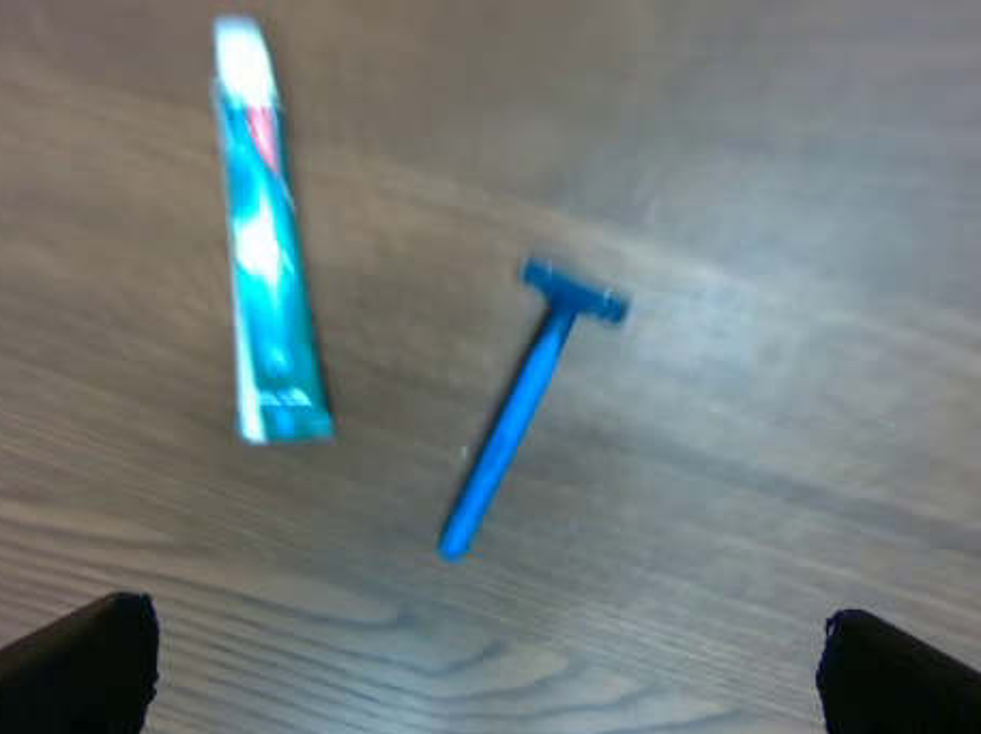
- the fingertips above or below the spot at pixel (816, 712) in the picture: above
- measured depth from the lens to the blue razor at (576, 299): 248 mm
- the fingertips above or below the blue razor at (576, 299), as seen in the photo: below
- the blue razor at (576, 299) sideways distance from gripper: 33 mm to the right
